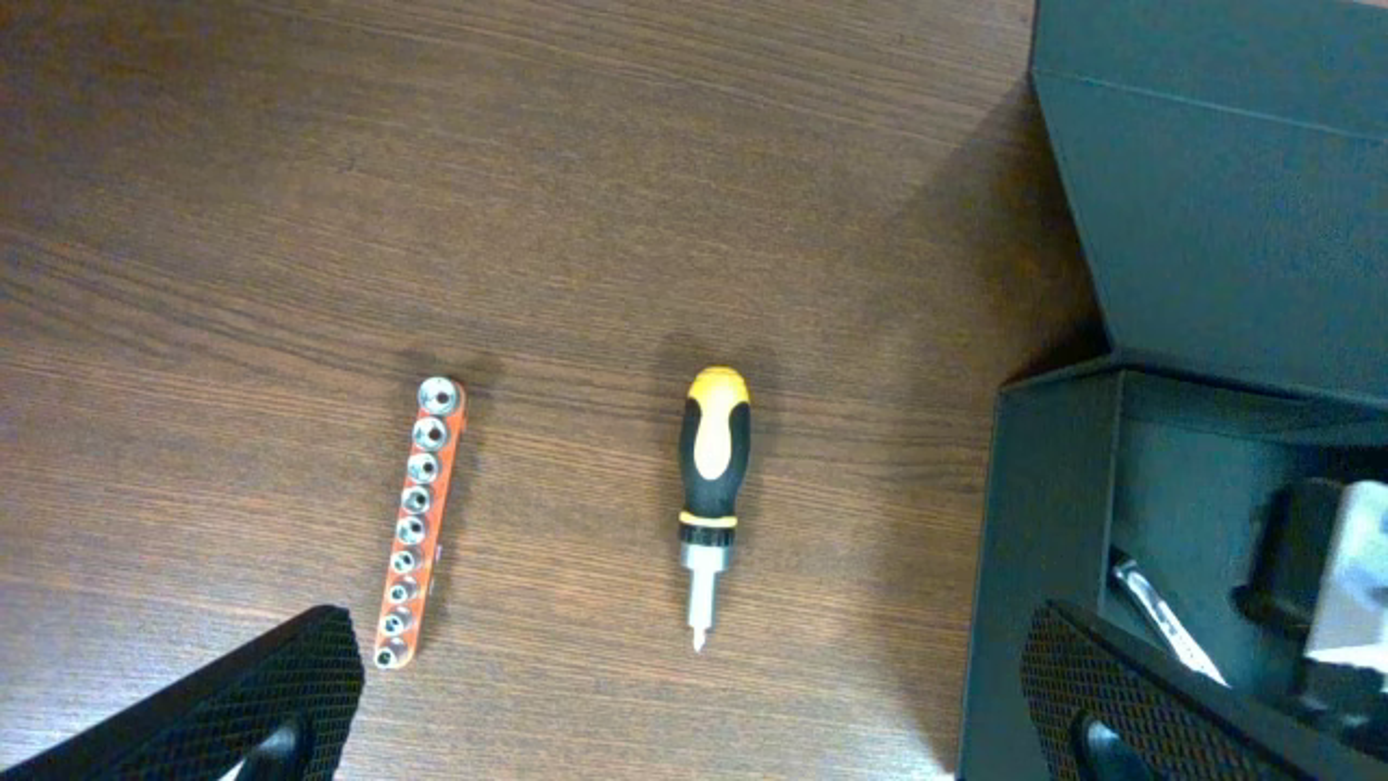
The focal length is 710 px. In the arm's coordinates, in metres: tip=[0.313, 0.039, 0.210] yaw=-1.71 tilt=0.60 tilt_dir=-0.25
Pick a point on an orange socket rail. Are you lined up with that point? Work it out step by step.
Orange socket rail: at (441, 421)
Where the gripper would land if lowered straight down: (654, 538)
Error right in the picture ≈ -0.090 m
Error up in the picture ≈ 0.048 m
Picture right, in the arm's axes = (cos(yaw), sin(yaw)) = (cos(-1.71), sin(-1.71)) = (-0.139, -0.990)
Picture up, in the arm's axes = (-sin(yaw), cos(yaw)) = (0.990, -0.139)
Move = error right × picture right + error up × picture up = -0.090 × (-0.139, -0.990) + 0.048 × (0.990, -0.139) = (0.060, 0.082) m
New position = tip + move = (0.313, 0.039) + (0.060, 0.082) = (0.373, 0.121) m
Distance to move = √(0.060² + 0.082²) = 0.102 m
Lined up (within 0.02 m)? 0.102 ≥ 0.02, so no
